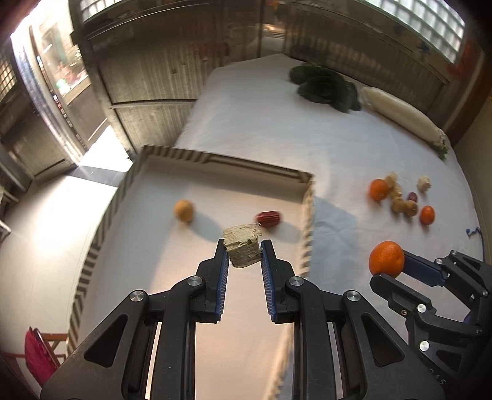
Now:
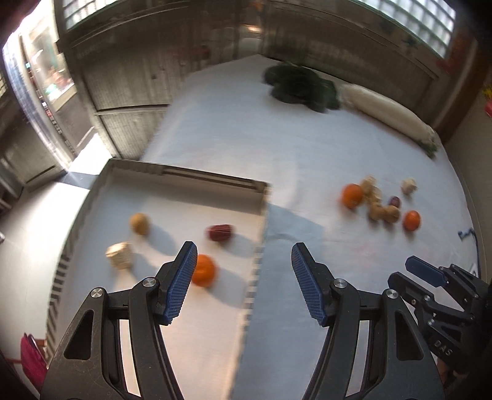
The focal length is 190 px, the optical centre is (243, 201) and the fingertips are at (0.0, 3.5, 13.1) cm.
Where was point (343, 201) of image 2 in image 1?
[370, 195]
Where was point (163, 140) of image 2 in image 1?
[196, 131]
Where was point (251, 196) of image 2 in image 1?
[296, 186]
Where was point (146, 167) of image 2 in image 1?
[189, 154]
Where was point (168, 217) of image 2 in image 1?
[212, 204]
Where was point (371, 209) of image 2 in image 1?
[393, 203]
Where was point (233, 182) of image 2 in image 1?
[279, 172]
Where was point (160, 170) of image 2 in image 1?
[204, 157]
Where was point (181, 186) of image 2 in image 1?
[225, 175]
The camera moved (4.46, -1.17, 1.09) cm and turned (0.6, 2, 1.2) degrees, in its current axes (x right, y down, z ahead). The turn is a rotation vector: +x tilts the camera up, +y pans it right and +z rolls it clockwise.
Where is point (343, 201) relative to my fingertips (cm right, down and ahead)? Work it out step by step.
Match in image 1: (370, 195)
Lens distortion: too large to triangulate
Depth: about 23.0 cm
Right of the camera: about 13.4 cm
Down from the camera: about 0.1 cm
From the fingertips = (right, down, depth) - fingertips = (13.4, 0.1, 23.0) - (0.0, 3.5, 13.1) = (13.4, -3.4, 9.9) cm
Between the fingers? no
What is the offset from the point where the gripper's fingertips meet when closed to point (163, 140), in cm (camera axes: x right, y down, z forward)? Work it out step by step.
Match in image 1: (196, 131)
Lens distortion: too large to triangulate
Depth: about 28.2 cm
Right of the camera: about -13.2 cm
Down from the camera: about -9.9 cm
From the fingertips = (right, down, depth) - fingertips = (-13.2, -9.9, 28.2) - (0.0, 3.5, 13.1) = (-13.2, -13.4, 15.1) cm
Between the fingers? no
